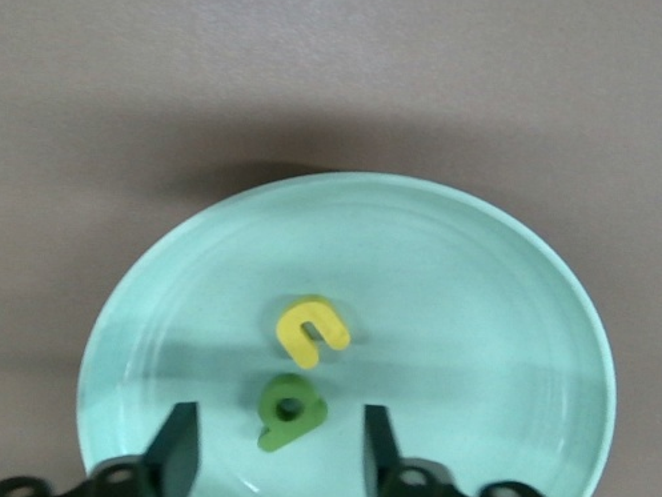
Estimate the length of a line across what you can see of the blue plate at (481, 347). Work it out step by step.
True size: about 18.8 cm
Opposite edges: (77, 415), (597, 317)
Apparent size = sqrt((597 - 77)^2 + (415 - 317)^2) = 529 px
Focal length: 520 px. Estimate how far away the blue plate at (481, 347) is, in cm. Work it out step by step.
Distance from the camera = focal length * true size / apparent size = 520 * 18.8 / 529 = 18.5 cm
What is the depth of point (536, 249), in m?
0.174
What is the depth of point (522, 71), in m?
0.180
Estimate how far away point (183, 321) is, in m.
0.198
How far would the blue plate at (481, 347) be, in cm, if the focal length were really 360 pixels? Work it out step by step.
Distance from the camera = focal length * true size / apparent size = 360 * 18.8 / 529 = 12.8 cm
